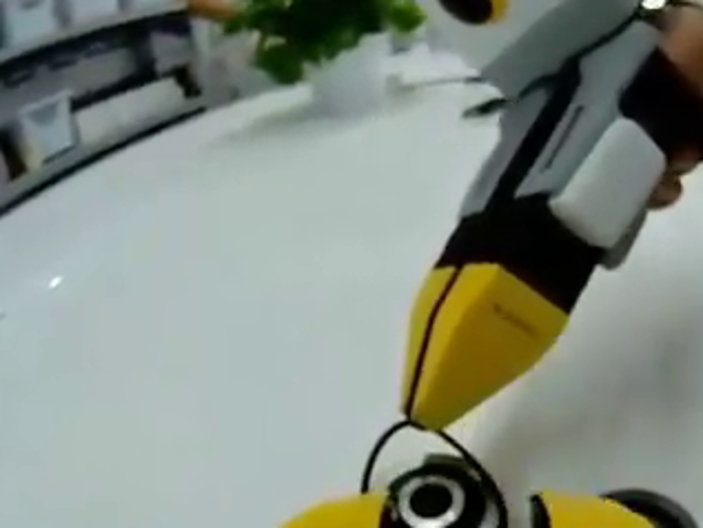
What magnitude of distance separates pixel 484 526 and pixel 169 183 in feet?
1.95

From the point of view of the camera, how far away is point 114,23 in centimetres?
179.2

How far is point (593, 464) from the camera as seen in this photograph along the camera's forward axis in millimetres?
136

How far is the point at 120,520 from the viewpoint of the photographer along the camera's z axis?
0.510 ft

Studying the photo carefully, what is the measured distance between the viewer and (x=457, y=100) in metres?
0.71

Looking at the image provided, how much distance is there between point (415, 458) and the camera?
0.16m

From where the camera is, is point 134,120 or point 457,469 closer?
point 457,469

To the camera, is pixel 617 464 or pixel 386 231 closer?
pixel 617 464

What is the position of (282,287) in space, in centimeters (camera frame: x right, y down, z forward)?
(-4.3, 1.4, 29.0)

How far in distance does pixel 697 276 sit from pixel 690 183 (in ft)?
0.51

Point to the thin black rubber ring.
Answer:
[398, 447]

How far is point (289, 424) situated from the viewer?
0.19 m

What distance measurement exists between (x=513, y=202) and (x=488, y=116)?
20.27 inches

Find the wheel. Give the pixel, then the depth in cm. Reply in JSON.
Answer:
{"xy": [442, 513], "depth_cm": 11.6}

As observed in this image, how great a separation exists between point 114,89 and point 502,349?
2882 millimetres

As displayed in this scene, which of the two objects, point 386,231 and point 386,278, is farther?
point 386,231

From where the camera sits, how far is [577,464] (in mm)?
138

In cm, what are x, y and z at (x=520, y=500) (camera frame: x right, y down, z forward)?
(5.2, 7.8, 13.3)

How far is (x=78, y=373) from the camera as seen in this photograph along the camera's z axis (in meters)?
0.25
